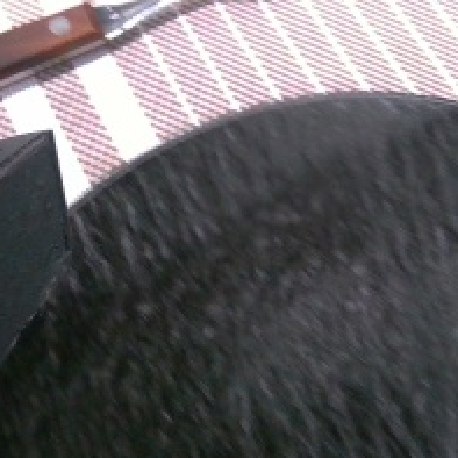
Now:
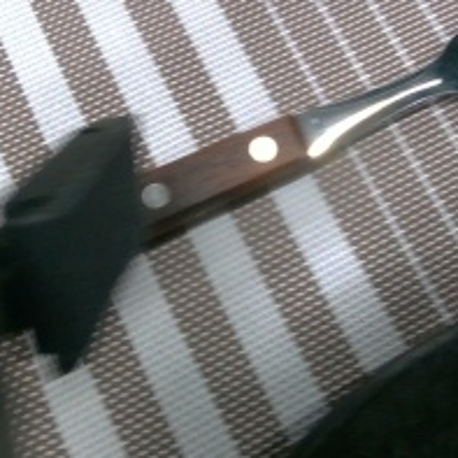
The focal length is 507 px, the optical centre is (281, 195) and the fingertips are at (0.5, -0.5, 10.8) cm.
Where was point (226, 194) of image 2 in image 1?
[27, 62]
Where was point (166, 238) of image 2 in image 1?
out of view
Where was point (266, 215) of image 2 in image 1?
[70, 85]
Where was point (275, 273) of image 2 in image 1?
[73, 128]
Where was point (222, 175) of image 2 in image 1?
[24, 46]
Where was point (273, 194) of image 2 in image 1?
[77, 70]
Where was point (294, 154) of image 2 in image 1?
[85, 28]
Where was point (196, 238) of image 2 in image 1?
[8, 103]
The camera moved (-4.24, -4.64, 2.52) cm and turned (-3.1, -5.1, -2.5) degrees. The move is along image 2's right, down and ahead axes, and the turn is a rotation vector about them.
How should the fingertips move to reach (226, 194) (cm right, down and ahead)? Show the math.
Same point in image 1: (27, 62)
Lens distortion: small
With the camera's turn undone = (27, 62) rotated by (3.1, 5.1, 2.5) degrees = (84, 28)
Shift in y = 28 - 194 = -166 px
Pixels from centre = 28 - 195 = -167 px
Depth = (focal length * move down - pixels from centre * move ahead) / shift = (507 * (-4.64) - (-167) * 2.52) / (-166) = (-2352.48 - (-420.84)) / (-166) = -1931.64 / (-166) = 11.6 cm
Right of the camera = (x - centre x) * depth / focal length = (226 - 281) * 11.6 / 507 = -1.3 cm
Down from the camera = (y - centre y) * depth / focal length = (194 - 195) * 11.6 / 507 = 0.0 cm
Offset = (right, down, depth) - fingertips = (-1.3, 0.0, 11.6) - (0.5, -0.5, 10.8) = (-1.8, 0.5, 0.8) cm
Between the fingers? maybe
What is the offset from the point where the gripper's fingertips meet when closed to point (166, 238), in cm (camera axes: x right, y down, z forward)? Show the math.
Same point in image 1: out of view, so can't triangulate
Depth by eye: about 11.9 cm
Right of the camera = (x - centre x) * depth / focal length = (166 - 281) * 11.9 / 507 = -2.7 cm
Down from the camera = (y - centre y) * depth / focal length = (238 - 195) * 11.9 / 507 = 1.0 cm
Offset = (right, down, depth) - fingertips = (-2.7, 1.0, 11.9) - (0.5, -0.5, 10.8) = (-3.2, 1.5, 1.1) cm
Between the fingers? maybe
